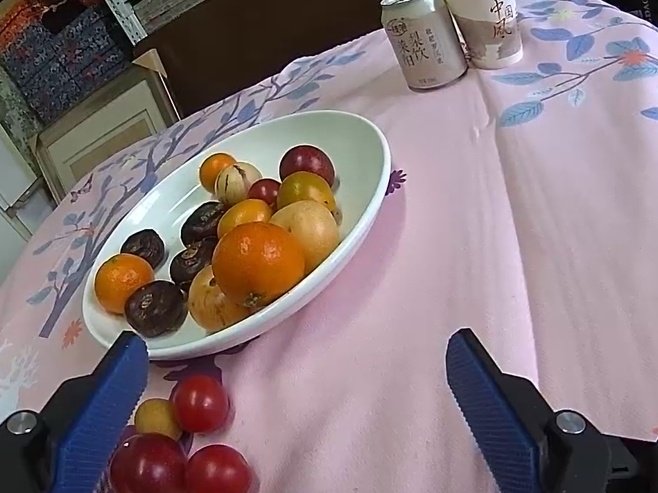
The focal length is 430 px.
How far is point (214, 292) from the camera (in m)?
0.228
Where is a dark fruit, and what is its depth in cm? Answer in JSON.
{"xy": [155, 309], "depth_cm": 26.0}
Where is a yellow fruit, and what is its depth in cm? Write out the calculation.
Location: (301, 184)
Endpoints: (279, 189), (332, 192)
Span in pixels = sqrt((332 - 279)**2 + (192 - 189)**2) = 53 px
Actual span ~ 3.4 cm
Distance from the camera = focal length * actual span / span in pixels = 430 * 3.4 / 53 = 27.6 cm
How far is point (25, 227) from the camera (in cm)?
134.7
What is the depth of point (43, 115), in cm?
143.6
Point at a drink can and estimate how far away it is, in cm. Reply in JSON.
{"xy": [417, 21], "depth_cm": 33.4}
